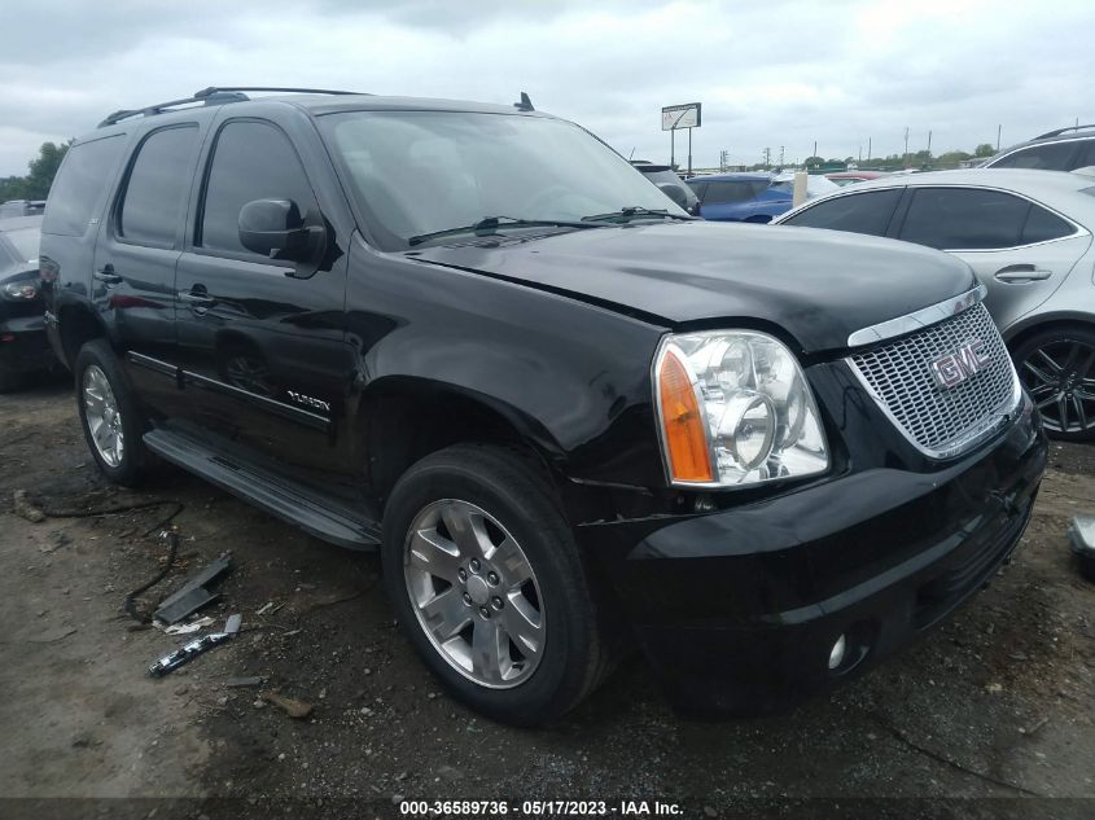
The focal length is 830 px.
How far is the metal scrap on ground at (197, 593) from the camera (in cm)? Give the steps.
Endpoints: (153, 619), (232, 556)
Physical size ~ 41.0 cm
Size in pixels = sqrt((232 - 153)**2 + (619 - 556)**2) = 101 px
Distance = focal length * physical size / size in pixels = 830 * 41.0 / 101 = 336.9 cm
